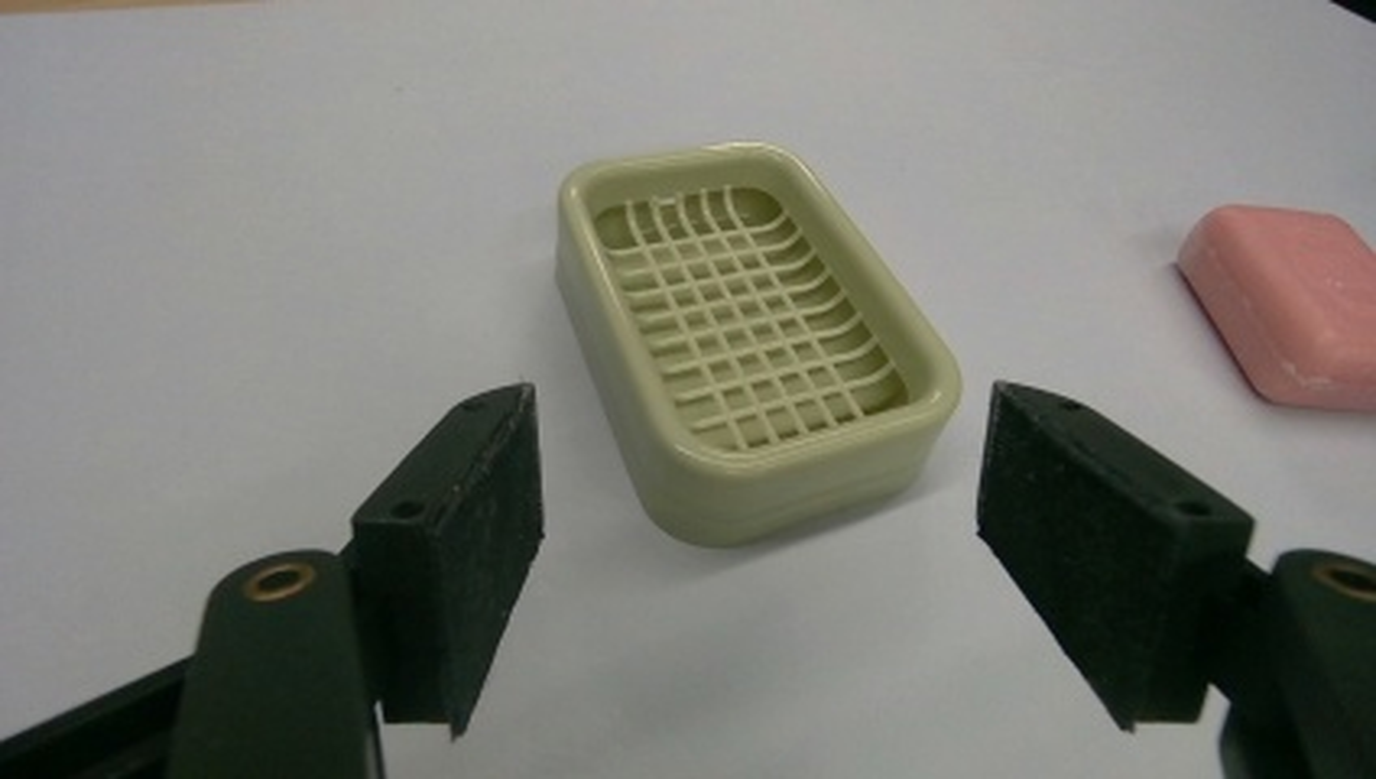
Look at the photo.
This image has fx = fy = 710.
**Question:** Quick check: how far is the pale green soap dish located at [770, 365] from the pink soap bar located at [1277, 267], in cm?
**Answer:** 17.9 cm

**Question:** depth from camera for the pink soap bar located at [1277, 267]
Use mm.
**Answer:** 234 mm

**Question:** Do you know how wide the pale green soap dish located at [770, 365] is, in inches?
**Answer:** 3.5 in

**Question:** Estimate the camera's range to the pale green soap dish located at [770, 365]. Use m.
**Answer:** 0.205 m

